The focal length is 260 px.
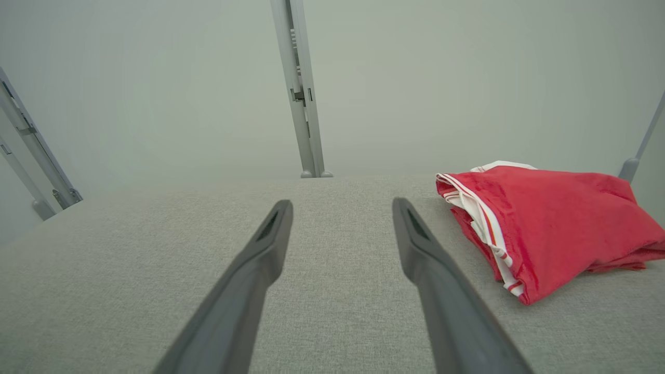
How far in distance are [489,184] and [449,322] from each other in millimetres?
304

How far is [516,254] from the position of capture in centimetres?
24.2

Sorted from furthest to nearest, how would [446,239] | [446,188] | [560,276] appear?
[446,188], [446,239], [560,276]

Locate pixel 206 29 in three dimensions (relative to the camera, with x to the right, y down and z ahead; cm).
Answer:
(-34.0, -42.8, 68.9)

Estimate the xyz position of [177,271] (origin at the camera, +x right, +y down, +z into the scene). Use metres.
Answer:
(-0.194, 0.109, 0.322)

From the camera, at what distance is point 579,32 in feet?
1.874

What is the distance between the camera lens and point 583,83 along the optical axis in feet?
2.038

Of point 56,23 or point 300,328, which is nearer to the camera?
point 300,328

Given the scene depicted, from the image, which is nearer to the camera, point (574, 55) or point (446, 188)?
point (446, 188)

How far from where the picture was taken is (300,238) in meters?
0.351

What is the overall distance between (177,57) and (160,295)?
0.713 meters

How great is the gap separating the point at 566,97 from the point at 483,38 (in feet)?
0.900

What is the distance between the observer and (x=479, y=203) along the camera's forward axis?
293 millimetres

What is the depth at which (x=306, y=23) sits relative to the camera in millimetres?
643

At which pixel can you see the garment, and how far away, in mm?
(550, 224), 261 mm

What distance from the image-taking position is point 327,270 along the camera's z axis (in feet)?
0.977

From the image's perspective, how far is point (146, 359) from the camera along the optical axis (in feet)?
0.772

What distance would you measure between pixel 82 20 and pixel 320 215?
3.101ft
